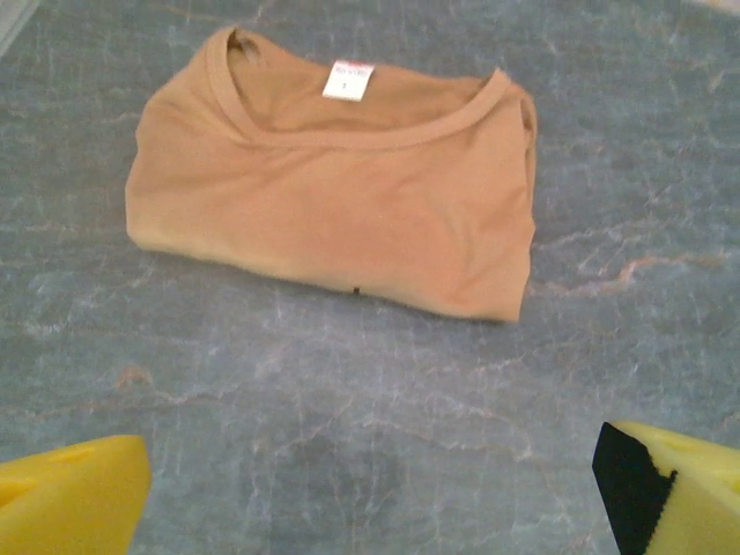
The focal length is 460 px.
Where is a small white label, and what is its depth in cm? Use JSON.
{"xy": [348, 80], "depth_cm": 27.2}
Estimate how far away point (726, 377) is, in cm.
28.6
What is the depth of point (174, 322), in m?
0.262
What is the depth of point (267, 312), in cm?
26.9
